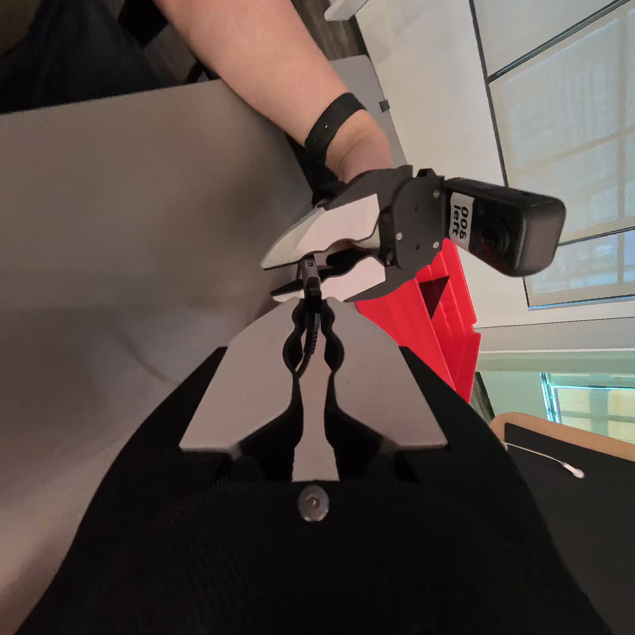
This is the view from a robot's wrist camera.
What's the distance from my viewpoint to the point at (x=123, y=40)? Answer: about 0.314 metres
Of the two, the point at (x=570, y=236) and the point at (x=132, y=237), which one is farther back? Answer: the point at (x=570, y=236)
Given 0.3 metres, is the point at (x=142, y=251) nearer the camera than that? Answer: yes
